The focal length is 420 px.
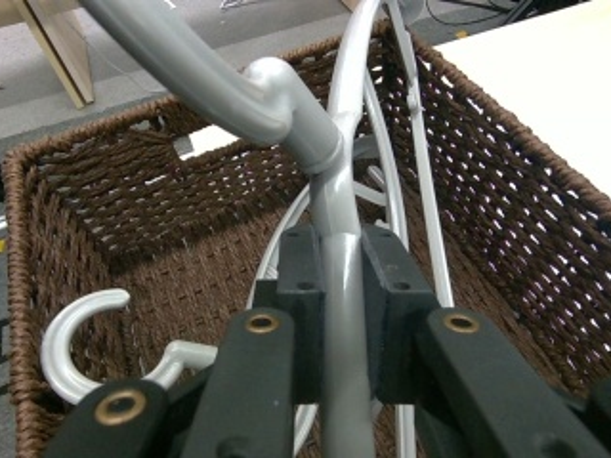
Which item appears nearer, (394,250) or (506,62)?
(394,250)

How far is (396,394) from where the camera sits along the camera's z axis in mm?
78

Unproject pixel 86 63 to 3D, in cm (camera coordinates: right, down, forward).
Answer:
(-88.1, -66.5, 164.9)

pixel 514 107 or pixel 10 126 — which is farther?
pixel 10 126

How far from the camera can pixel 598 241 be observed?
193mm

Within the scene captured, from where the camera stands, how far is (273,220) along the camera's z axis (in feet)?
1.078

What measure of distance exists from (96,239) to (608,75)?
0.499m

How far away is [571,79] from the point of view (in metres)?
0.418

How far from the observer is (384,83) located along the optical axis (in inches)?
12.24

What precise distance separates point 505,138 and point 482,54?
11.12 inches

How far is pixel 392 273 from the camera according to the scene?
0.080 m

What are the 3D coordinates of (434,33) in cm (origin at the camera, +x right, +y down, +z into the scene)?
(49.7, -75.5, 159.5)

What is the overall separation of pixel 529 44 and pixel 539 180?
12.86 inches

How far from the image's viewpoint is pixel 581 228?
199 millimetres

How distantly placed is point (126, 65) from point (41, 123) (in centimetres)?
40.3

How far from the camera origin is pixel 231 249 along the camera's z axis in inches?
12.50

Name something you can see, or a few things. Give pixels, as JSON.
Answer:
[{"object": "grey hanger", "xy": [317, 144]}]

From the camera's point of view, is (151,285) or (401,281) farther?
(151,285)
